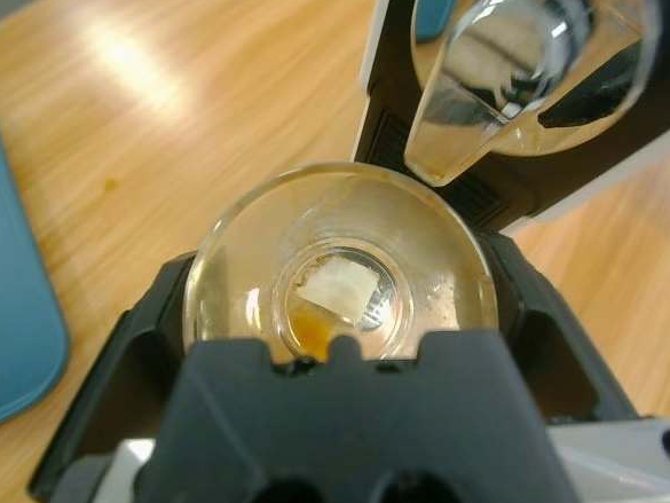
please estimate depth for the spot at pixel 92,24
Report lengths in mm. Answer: 288 mm
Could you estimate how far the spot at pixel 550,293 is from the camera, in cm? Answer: 8.0 cm
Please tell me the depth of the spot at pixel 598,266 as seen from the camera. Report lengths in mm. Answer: 272 mm
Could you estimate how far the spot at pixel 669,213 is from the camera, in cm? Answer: 30.1 cm
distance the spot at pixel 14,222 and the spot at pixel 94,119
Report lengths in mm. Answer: 93 mm
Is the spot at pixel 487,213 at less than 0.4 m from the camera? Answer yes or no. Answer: Yes
